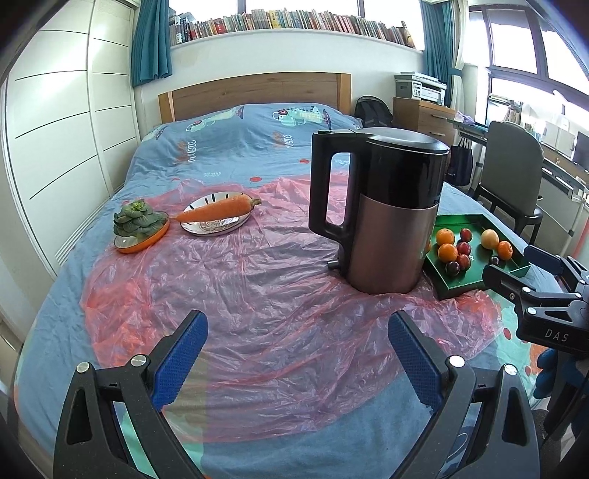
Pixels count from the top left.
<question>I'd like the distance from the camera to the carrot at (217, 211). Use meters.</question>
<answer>0.503 meters or so.</answer>
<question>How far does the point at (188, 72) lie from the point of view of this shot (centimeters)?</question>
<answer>Its depth is about 124.1 centimeters.</answer>
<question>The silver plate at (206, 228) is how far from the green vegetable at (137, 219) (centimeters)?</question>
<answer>I get 19.0 centimeters.</answer>
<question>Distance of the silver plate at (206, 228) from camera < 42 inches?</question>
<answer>Yes.</answer>
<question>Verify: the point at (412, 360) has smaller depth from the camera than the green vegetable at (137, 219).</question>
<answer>Yes.</answer>
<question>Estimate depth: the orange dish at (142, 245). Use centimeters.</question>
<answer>Estimated at 44.4 centimeters.</answer>
